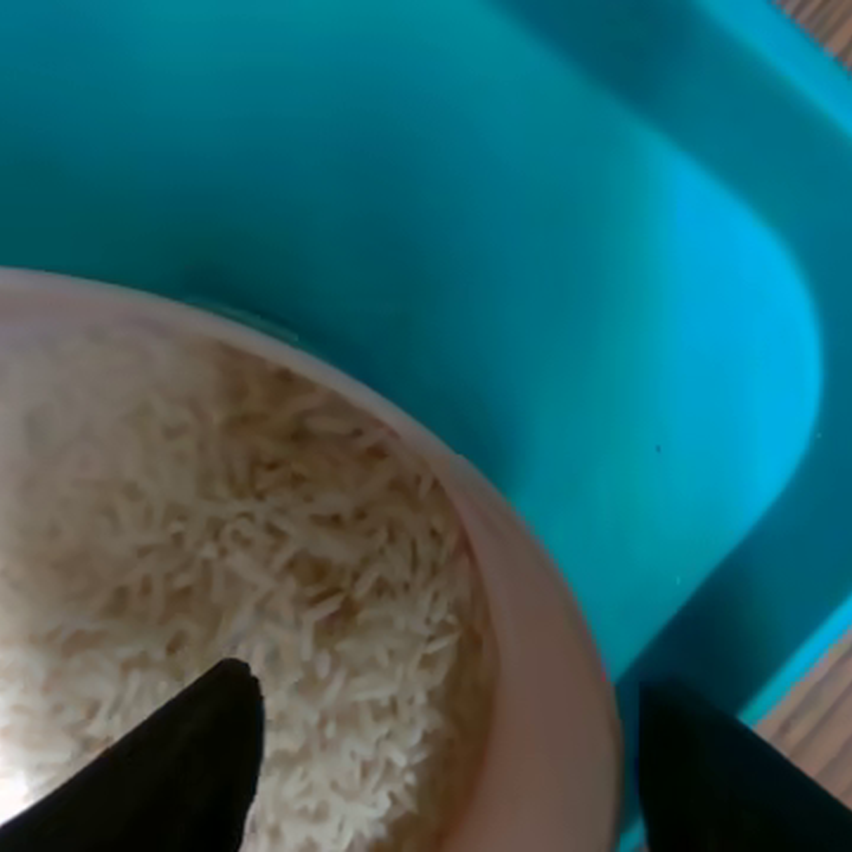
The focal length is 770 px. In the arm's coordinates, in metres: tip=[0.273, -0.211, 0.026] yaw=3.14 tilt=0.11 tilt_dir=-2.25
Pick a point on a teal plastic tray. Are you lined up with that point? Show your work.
Teal plastic tray: pixel (573, 209)
Going straight down, the gripper lands at: (437, 612)
Offset right in the picture ≈ 0.019 m
Offset up in the picture ≈ 0.056 m
Picture right, in the arm's axes = (cos(yaw), sin(yaw)) = (cos(3.14), sin(3.14)) = (-1.000, 0.002)
Picture up, in the arm's axes = (-sin(yaw), cos(yaw)) = (-0.002, -1.000)
Move = offset right × picture right + offset up × picture up = 0.019 × (-1.000, 0.002) + 0.056 × (-0.002, -1.000) = (-0.019, -0.056) m
Goal = tip + move = (0.273, -0.211) + (-0.019, -0.056) = (0.254, -0.267) m
Distance to move = √((-0.019)² + (-0.056)²) = 0.059 m
Lined up (within 0.02 m)? 0.059 ≥ 0.02, so no
